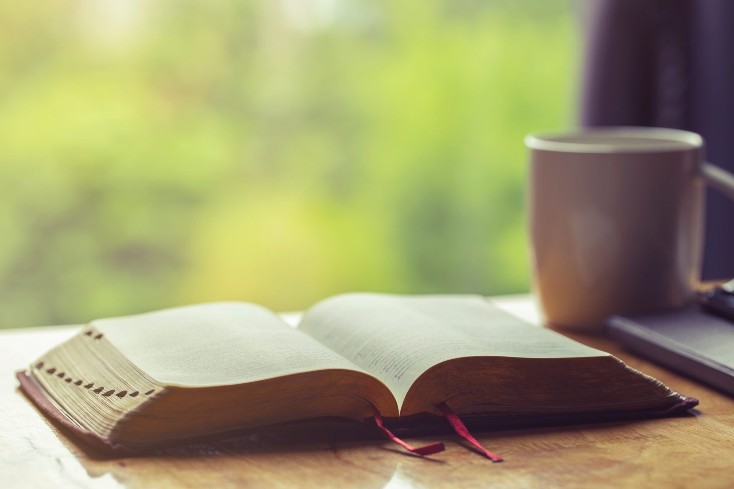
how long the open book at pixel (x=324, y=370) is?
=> 27.8 cm.
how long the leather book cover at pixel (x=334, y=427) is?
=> 26.2 cm.
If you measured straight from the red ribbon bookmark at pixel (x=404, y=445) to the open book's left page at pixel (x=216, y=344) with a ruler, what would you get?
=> 9.7 cm.
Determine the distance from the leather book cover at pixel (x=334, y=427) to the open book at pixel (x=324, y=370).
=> 2.9 cm.
